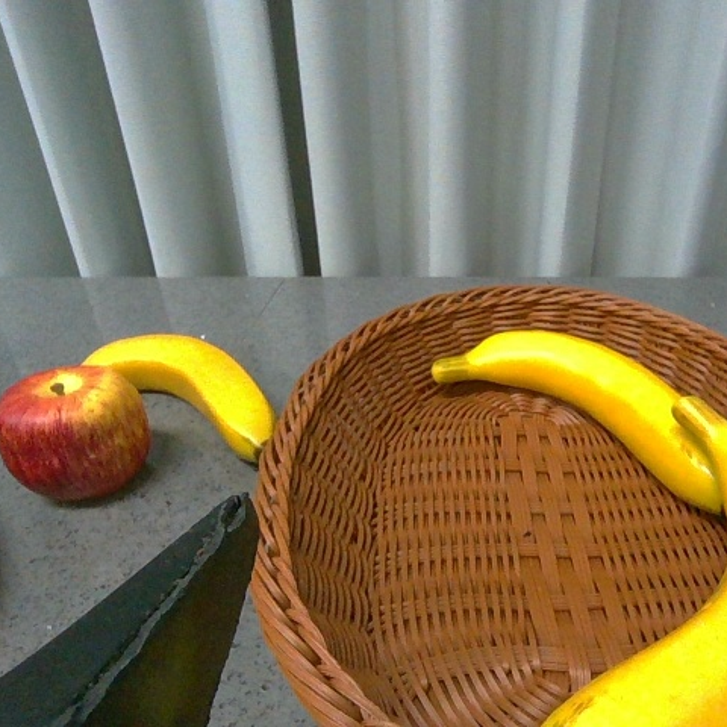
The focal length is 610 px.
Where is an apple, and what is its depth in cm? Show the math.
Location: (71, 427)
Opposite edges: (58, 368), (84, 498)
Apparent size = √((84 - 58)² + (498 - 368)²) = 133 px
Physical size ≈ 7.3 cm
Distance from the camera = focal length · physical size / apparent size = 610 · 7.3 / 133 = 33.5 cm
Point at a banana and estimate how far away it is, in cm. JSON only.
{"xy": [185, 367], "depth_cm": 39.4}
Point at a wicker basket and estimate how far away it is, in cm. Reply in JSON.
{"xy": [468, 552], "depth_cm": 28.2}
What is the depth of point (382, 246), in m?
0.658
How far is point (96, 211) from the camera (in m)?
0.617
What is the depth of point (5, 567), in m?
0.294
